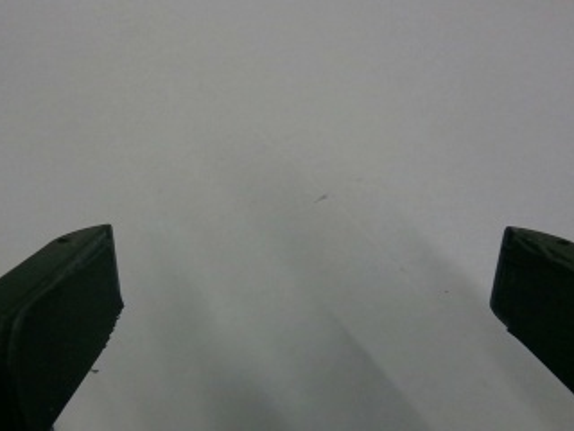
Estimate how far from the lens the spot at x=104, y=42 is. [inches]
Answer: 8.2 inches.
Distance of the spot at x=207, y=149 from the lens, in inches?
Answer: 6.7 inches.
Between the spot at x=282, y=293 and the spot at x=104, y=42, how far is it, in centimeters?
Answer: 17.1 centimeters.
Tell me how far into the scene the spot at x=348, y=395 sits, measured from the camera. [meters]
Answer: 0.120 meters.
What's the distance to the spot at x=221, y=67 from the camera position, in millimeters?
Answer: 199 millimeters.
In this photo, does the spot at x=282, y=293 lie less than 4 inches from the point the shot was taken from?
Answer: No.
